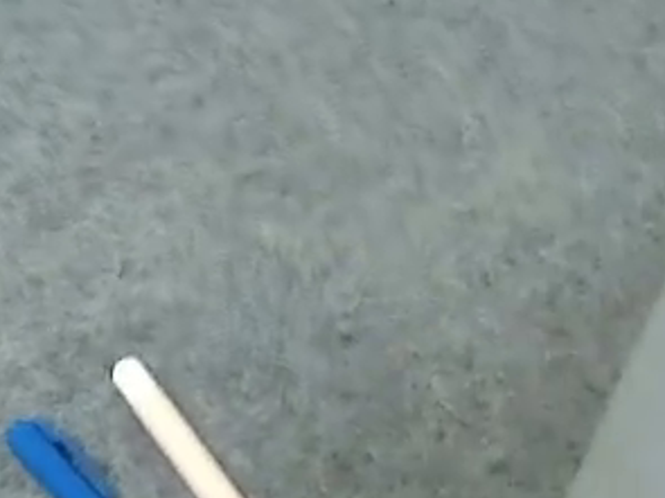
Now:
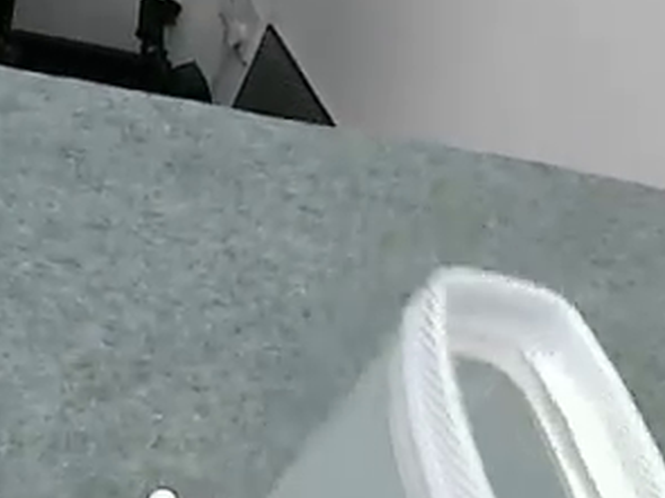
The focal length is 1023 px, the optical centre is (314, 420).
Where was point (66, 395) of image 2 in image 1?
[9, 233]
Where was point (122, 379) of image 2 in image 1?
[71, 197]
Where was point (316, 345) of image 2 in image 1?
[292, 98]
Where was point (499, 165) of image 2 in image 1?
out of view
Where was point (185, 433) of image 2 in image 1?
[153, 250]
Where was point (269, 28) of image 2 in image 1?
out of view
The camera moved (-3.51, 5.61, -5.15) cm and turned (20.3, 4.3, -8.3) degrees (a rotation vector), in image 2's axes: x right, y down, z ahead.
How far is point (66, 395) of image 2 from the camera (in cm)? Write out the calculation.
In image 1: (9, 233)
Lens distortion: small
Without the rotation = (9, 233) rotated by (-20.3, -4.3, 8.3) degrees = (-70, 549)
Disparity in y = 549 - 395 = 154 px
Pixels from centre = 549 - 420 = 129 px
Depth = (focal length × move down - pixels from centre × move ahead) / disparity = (1023 × 5.61 - 129 × (-5.15)) / 154 = (5739.03 - (-664.35)) / 154 = 6403.38 / 154 = 41.6 cm
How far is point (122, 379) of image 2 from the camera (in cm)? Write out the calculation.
In image 1: (71, 197)
Lens distortion: small
Without the rotation = (71, 197) rotated by (-20.3, -4.3, 8.3) degrees = (2, 523)
Disparity in y = 523 - 379 = 144 px
Pixels from centre = 523 - 420 = 103 px
Depth = (focal length × move down - pixels from centre × move ahead) / disparity = (1023 × 5.61 - 103 × (-5.15)) / 144 = (5739.03 - (-530.45)) / 144 = 6269.48 / 144 = 43.5 cm
